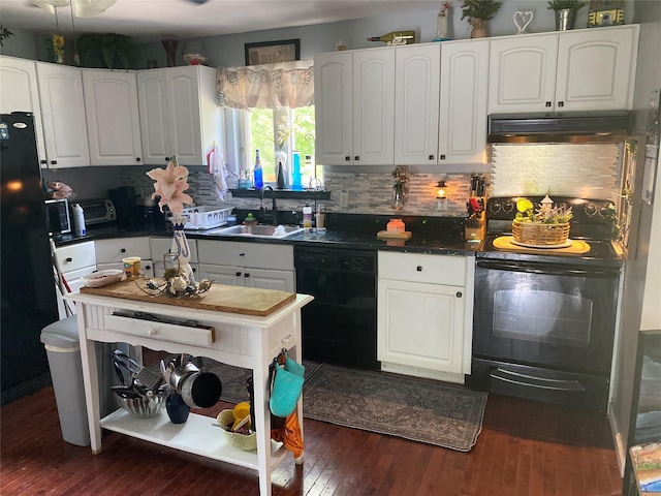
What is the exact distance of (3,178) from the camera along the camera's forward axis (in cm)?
312

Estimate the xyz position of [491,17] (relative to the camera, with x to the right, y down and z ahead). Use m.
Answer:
(1.08, -1.55, 3.40)

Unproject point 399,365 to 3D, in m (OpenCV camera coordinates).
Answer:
(0.47, 0.81, 3.51)

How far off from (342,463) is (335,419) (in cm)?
41

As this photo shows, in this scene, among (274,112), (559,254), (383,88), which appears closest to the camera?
(559,254)

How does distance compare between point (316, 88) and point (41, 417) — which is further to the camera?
point (316, 88)

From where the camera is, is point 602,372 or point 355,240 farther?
point 355,240

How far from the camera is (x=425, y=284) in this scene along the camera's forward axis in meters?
3.28

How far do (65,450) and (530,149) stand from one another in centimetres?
335

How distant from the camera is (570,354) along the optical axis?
301 cm

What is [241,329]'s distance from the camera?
213 centimetres

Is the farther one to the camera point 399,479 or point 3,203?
point 3,203

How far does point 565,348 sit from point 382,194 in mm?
1691

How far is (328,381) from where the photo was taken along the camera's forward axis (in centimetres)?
340

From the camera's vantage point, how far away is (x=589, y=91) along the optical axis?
3.02 m

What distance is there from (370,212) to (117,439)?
92.0 inches

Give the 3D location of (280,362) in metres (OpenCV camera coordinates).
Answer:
(-0.22, 0.50, 2.21)

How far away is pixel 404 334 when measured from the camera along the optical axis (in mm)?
3387

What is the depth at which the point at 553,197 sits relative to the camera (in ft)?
11.3

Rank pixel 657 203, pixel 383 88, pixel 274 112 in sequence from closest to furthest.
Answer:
pixel 657 203 < pixel 383 88 < pixel 274 112

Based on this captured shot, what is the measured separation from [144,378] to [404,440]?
143 centimetres

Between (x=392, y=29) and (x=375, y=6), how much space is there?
0.26m

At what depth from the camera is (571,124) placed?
9.77ft
